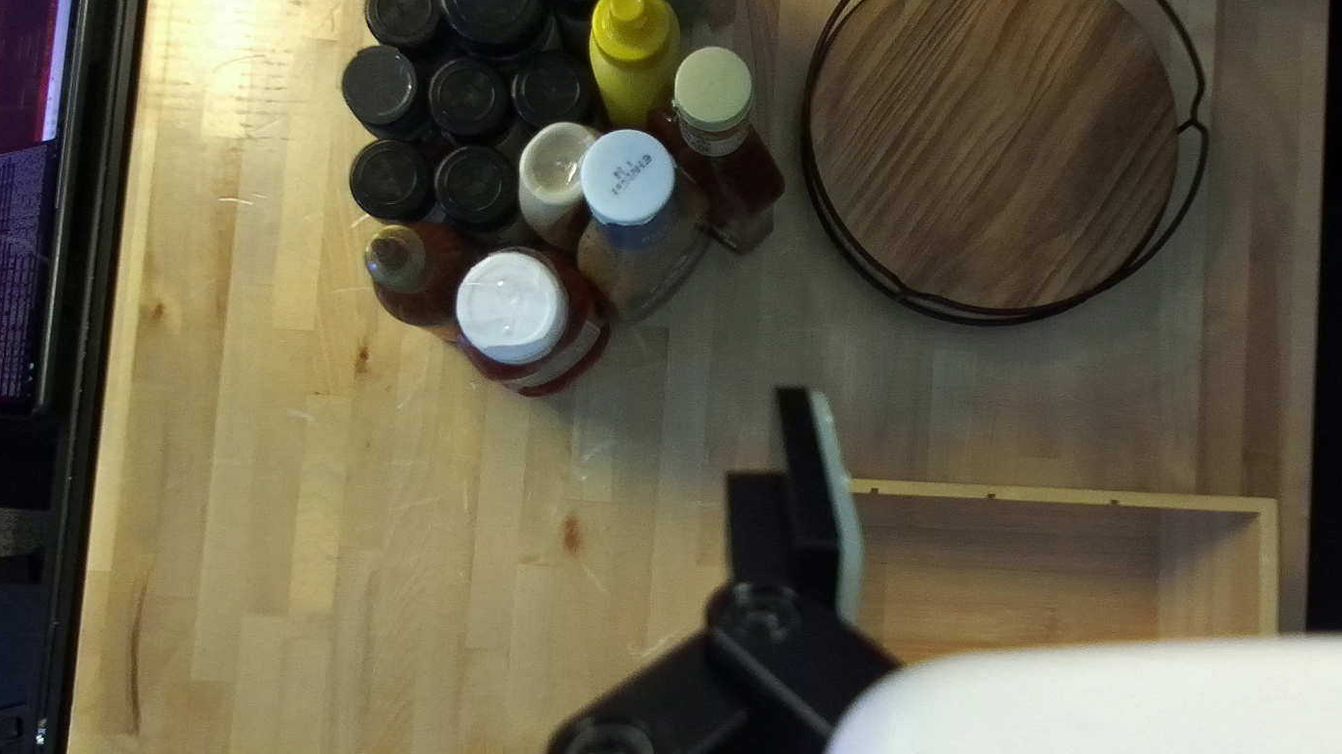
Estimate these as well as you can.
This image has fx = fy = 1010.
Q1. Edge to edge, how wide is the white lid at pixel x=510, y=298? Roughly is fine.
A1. 55 millimetres

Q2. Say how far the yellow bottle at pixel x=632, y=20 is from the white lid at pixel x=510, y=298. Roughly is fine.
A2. 150 millimetres

